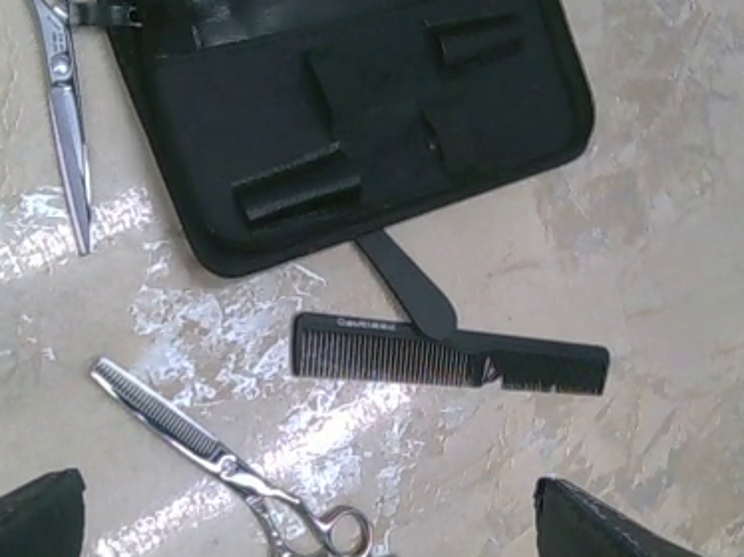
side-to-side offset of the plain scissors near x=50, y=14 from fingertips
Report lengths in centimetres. 10.6 cm to the left
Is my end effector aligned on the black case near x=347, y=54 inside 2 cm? No
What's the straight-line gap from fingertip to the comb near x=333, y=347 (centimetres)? 20.6 cm
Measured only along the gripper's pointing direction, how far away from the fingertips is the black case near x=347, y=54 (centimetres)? 24.4 cm
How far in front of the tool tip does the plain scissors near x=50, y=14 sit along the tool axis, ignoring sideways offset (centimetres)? 21.7 cm
